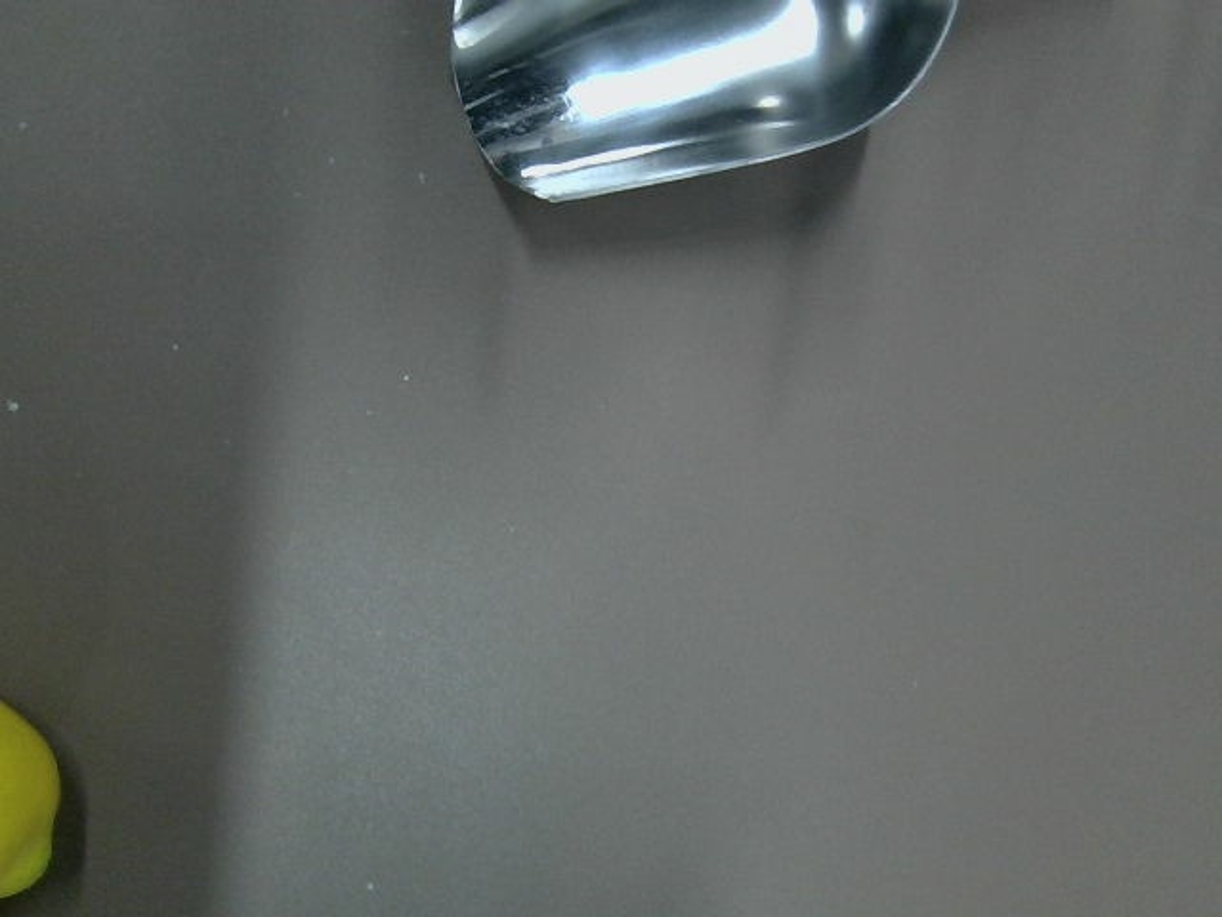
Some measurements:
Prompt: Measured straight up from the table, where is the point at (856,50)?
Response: 2.9cm

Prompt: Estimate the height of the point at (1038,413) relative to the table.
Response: 0.0cm

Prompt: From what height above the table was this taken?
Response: 29.7cm

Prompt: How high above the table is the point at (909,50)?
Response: 3.5cm

